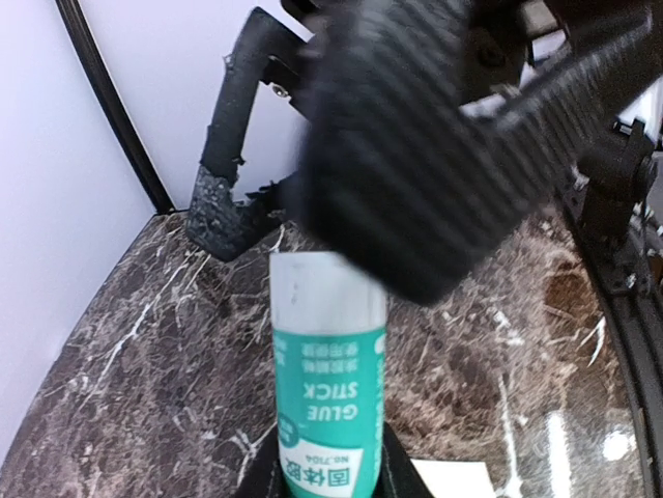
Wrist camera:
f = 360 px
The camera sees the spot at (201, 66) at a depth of 520 millimetres.
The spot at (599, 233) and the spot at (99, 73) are 833 millimetres apart.
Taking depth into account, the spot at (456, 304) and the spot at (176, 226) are 490 millimetres apart.
